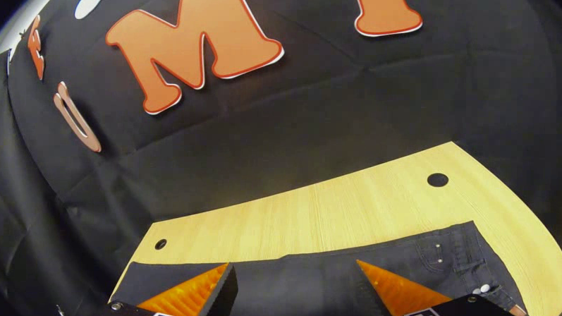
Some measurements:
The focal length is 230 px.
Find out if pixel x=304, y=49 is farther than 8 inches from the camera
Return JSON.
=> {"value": true}
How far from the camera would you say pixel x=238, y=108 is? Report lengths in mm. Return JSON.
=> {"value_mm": 486}
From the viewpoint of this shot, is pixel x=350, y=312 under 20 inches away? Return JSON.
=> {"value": true}
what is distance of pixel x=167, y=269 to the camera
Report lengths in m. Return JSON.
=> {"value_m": 0.546}
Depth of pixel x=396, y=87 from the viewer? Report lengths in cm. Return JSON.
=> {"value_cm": 45.4}
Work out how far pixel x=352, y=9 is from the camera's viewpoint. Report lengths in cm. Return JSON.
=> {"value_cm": 34.2}
